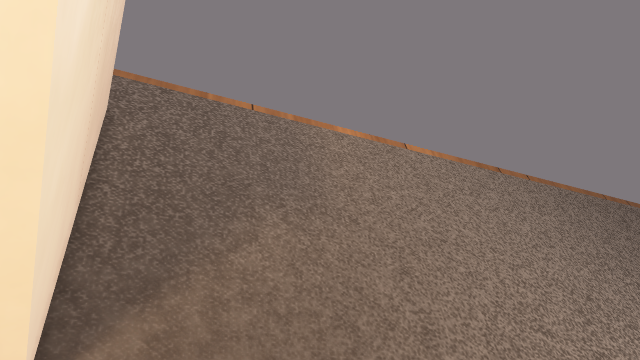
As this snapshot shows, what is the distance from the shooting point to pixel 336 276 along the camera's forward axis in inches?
42.33

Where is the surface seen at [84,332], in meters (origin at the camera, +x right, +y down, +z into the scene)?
(-0.361, 0.233, 0.777)

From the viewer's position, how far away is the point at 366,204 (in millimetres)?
1310

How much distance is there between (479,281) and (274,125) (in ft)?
2.230

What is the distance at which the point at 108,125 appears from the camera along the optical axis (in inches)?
45.33

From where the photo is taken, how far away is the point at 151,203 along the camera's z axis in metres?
1.026

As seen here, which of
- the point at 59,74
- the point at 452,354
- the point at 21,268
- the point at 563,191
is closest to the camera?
the point at 59,74

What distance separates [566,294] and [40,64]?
1.366m

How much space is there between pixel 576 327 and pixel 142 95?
4.053 feet

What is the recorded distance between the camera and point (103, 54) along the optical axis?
0.799 m

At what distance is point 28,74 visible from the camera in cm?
38.4

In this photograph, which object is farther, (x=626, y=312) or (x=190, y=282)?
(x=626, y=312)

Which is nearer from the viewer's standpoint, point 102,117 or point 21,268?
point 21,268

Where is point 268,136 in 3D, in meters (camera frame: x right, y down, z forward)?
(-0.139, -0.117, 1.368)

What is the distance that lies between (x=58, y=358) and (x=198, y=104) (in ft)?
2.533

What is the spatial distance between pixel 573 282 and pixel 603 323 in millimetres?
131

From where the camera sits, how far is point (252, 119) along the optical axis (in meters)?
1.400

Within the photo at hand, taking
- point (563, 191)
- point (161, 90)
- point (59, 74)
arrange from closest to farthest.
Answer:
point (59, 74)
point (161, 90)
point (563, 191)

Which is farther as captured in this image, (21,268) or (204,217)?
(204,217)

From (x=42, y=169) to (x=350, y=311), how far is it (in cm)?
70.5

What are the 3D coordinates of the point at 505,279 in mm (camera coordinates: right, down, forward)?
(476, 255, 1302)

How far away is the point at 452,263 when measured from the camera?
1265 millimetres

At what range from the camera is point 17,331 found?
0.585 m
